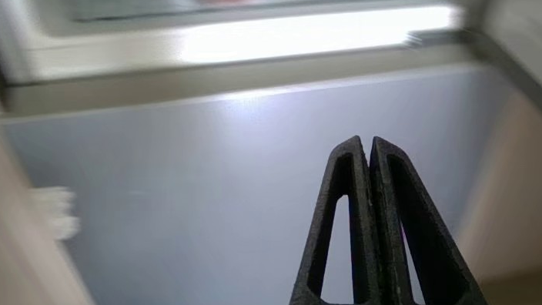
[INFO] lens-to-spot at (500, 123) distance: 66 cm.
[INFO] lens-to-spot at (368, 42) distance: 62 cm.
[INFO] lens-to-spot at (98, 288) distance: 75 cm.
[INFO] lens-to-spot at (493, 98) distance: 63 cm.
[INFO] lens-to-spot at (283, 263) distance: 79 cm.
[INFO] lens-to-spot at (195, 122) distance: 58 cm.
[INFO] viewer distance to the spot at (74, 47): 57 cm.
